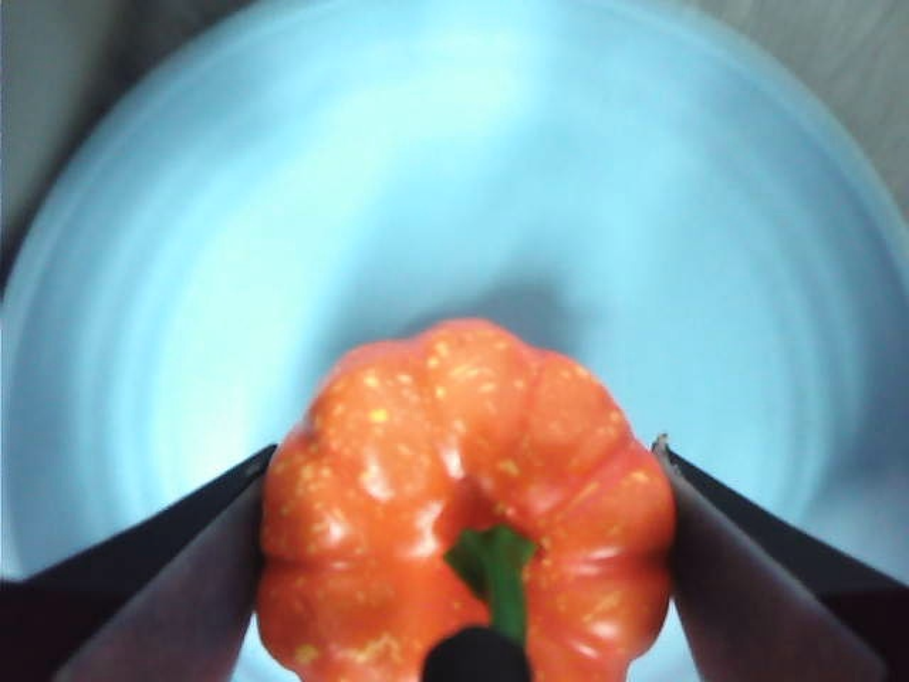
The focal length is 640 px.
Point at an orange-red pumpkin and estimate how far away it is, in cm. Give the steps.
Position in the image: (455, 485)
Endpoints: (264, 500), (673, 500)
Size in the image = 673 - 264 = 409 px
Actual size ≈ 7.0 cm
Depth = focal length × actual size / size in the image = 640 × 7.0 / 409 = 11.0 cm
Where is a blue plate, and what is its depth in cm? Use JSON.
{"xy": [455, 171], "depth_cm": 16.2}
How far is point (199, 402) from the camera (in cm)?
15.7
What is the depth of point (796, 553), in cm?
9.0
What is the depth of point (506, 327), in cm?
16.5
